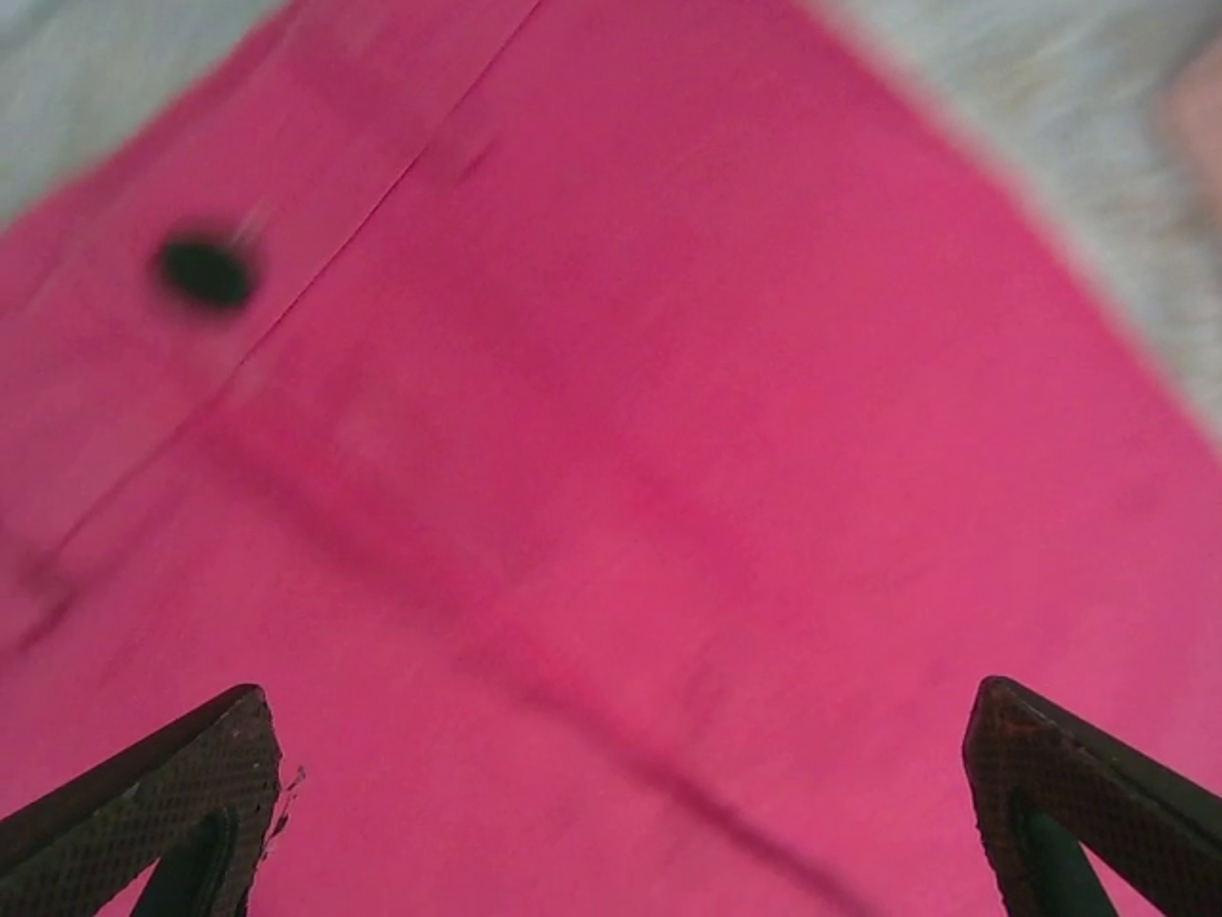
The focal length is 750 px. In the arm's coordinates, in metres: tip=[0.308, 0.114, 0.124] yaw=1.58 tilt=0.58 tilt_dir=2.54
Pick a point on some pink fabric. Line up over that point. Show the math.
Pink fabric: at (631, 480)
Where the gripper would land: (474, 588)
Offset right in the image ≈ 0.045 m
Offset up in the image ≈ 0.029 m
Image right, in the arm's axes = (cos(yaw), sin(yaw)) = (cos(1.58), sin(1.58)) = (-0.009, 1.000)
Image up, in the arm's axes = (-sin(yaw), cos(yaw)) = (-1.000, -0.009)
Move = offset right × image right + offset up × image up = 0.045 × (-0.009, 1.000) + 0.029 × (-1.000, -0.009) = (-0.029, 0.045) m
New position = tip + move = (0.308, 0.114) + (-0.029, 0.045) = (0.279, 0.159) m
Distance to move = √((-0.029)² + 0.045²) = 0.054 m
Lined up to begin with (within 0.02 m)? 0.054 ≥ 0.02, so no
